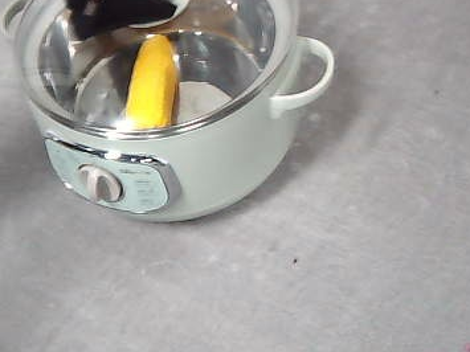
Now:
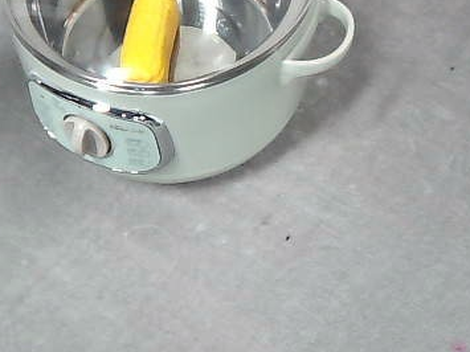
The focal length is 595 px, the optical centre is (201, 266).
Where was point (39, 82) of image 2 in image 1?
[55, 139]
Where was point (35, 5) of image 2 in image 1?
[47, 74]
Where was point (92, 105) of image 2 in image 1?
[103, 154]
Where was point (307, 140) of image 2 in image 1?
[306, 170]
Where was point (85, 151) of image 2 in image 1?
[99, 196]
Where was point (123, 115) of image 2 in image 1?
[132, 160]
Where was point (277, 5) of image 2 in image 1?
[262, 50]
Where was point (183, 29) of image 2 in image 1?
[182, 84]
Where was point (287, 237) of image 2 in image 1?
[295, 260]
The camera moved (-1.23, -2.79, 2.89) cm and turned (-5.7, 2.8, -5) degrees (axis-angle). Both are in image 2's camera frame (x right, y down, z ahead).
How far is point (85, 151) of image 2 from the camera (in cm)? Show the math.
In image 1: (99, 196)
Lens distortion: small
Without the rotation = (99, 196) rotated by (5.7, -2.8, 5) degrees = (76, 124)
Disparity in y = 124 − 151 = -27 px
Pixels from centre = 124 − 266 = -142 px
Depth = (focal length × move down − pixels from centre × move ahead) ÷ disparity = (595 × (-2.79) − (-142) × 2.89) ÷ (-27) = (-1660.05 − (-410.38)) ÷ (-27) = -1249.67 ÷ (-27) = 46.3 cm
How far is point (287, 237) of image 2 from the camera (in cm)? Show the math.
In image 1: (295, 260)
Lens distortion: small
Without the rotation = (295, 260) rotated by (5.7, -2.8, 5) degrees = (269, 208)
Disparity in y = 208 − 237 = -29 px
Pixels from centre = 208 − 266 = -58 px
Depth = (focal length × move down − pixels from centre × move ahead) ÷ disparity = (595 × (-2.79) − (-58) × 2.89) ÷ (-29) = (-1660.05 − (-167.62)) ÷ (-29) = -1492.43 ÷ (-29) = 51.5 cm
